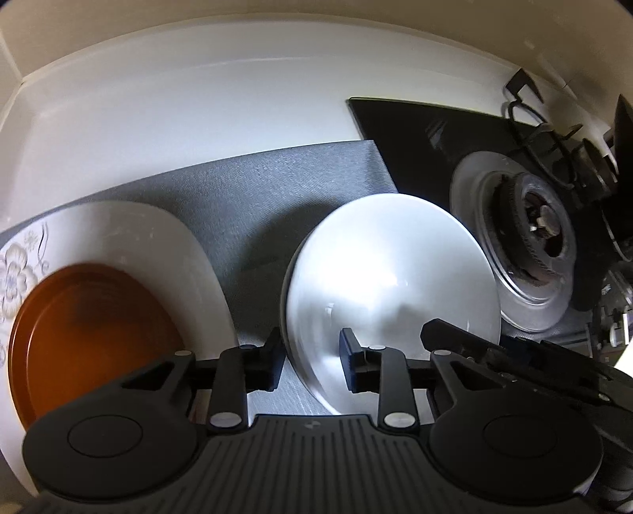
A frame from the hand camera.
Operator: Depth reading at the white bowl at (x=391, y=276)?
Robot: Estimated at 174 mm.
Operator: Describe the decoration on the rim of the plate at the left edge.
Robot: It has a pale flower design with thin curling lines.
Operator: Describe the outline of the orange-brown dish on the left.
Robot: round
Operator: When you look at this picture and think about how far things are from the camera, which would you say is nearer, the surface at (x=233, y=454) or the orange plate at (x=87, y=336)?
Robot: The surface at (x=233, y=454) is in front.
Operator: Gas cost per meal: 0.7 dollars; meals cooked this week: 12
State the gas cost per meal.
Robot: 0.7 dollars
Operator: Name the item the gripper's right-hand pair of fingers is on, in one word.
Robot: bowl
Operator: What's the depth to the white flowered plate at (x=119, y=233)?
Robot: Its depth is about 154 mm.
